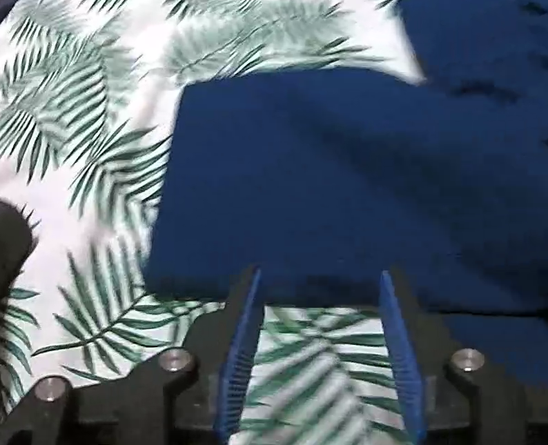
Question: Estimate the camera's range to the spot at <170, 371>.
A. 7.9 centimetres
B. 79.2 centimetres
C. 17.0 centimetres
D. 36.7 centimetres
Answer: A.

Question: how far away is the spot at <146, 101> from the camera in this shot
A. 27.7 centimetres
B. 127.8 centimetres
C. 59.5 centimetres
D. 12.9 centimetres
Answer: A.

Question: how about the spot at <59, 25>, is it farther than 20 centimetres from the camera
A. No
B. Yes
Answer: B.

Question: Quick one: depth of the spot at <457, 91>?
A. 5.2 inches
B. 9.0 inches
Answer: B.

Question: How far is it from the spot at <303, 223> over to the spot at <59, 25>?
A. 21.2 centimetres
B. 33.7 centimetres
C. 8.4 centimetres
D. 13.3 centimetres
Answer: B.

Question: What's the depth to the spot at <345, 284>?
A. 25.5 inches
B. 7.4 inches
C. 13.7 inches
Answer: B.

